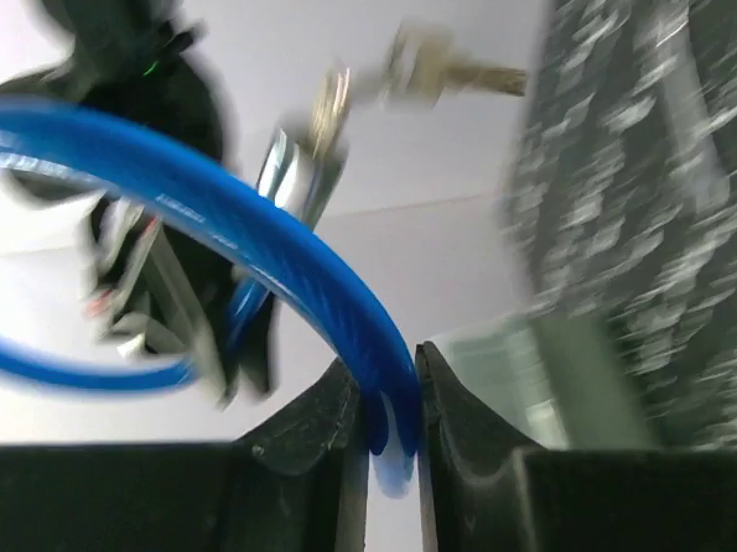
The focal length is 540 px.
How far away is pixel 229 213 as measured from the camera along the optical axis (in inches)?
3.61

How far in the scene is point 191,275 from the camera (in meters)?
0.228

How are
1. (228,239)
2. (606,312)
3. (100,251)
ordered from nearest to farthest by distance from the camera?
1. (228,239)
2. (100,251)
3. (606,312)

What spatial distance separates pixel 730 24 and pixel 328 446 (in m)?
0.424

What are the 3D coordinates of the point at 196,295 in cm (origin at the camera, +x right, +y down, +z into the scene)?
(-7.1, 0.8, 22.6)

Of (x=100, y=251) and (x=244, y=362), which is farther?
(x=100, y=251)

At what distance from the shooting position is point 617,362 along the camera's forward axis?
0.556m

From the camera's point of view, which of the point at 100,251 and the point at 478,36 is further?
the point at 478,36

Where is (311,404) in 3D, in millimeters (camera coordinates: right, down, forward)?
(-10, 23, 96)

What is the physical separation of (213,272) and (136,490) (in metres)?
0.209

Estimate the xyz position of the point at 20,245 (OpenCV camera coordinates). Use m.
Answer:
(-0.582, -0.051, 0.928)

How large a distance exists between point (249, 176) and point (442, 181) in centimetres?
33.4

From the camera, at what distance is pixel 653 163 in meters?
0.457

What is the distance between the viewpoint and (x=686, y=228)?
0.420 m

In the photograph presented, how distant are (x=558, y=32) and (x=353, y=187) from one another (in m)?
0.432

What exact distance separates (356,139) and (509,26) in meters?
0.280

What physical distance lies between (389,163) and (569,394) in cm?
50.9

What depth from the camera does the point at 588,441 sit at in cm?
51.6

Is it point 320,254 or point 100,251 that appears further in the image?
point 100,251

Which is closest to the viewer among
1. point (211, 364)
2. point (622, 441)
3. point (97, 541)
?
point (97, 541)

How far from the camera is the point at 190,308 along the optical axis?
22.6 cm

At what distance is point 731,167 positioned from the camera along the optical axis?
1.194ft

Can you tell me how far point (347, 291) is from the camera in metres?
0.095
